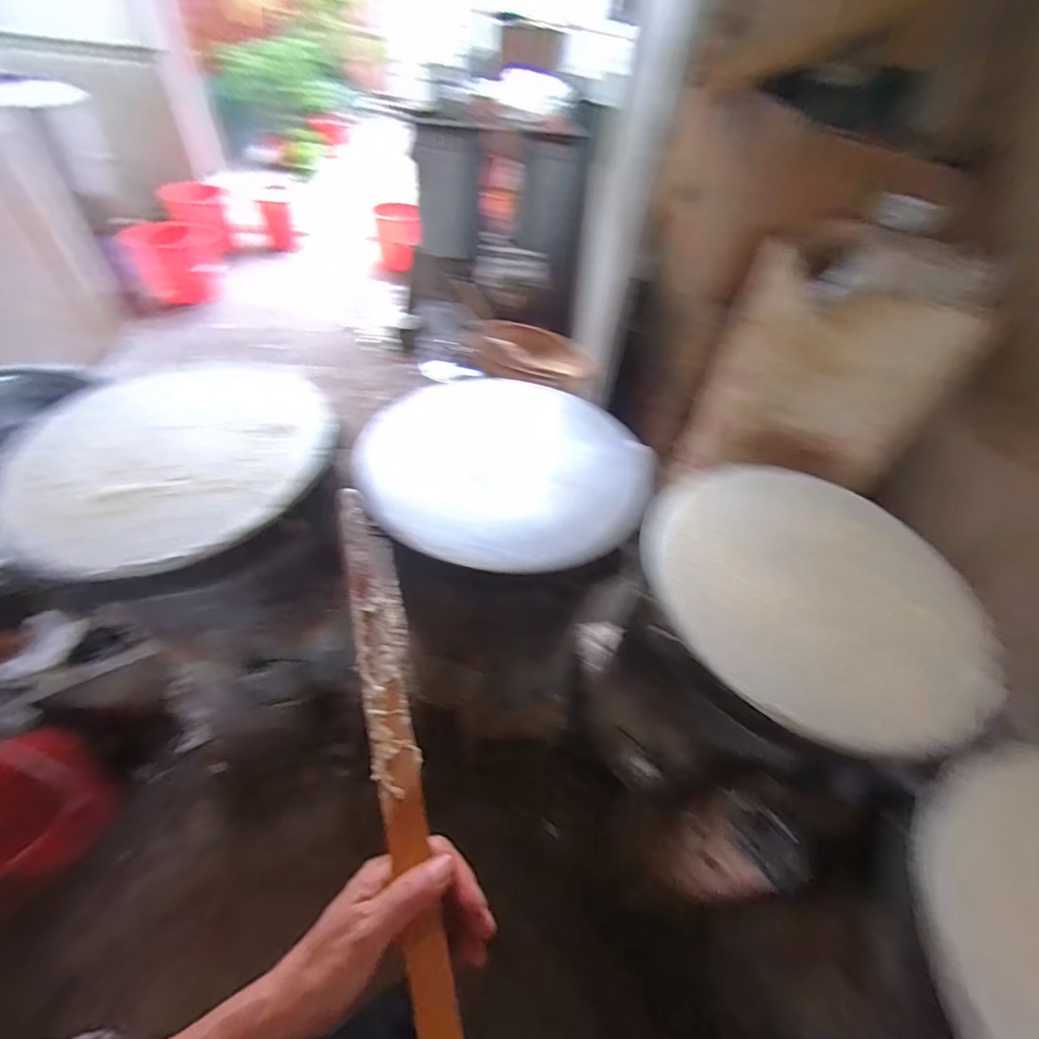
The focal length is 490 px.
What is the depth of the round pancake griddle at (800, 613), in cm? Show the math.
Edges: (657, 496), (987, 725)
Real span ≈ 49.9 cm
Apparent span = sqrt((987 - 657)^2 + (725 - 496)^2) = 402 px
Distance = focal length * real span / apparent span = 490 * 49.9 / 402 = 60.8 cm
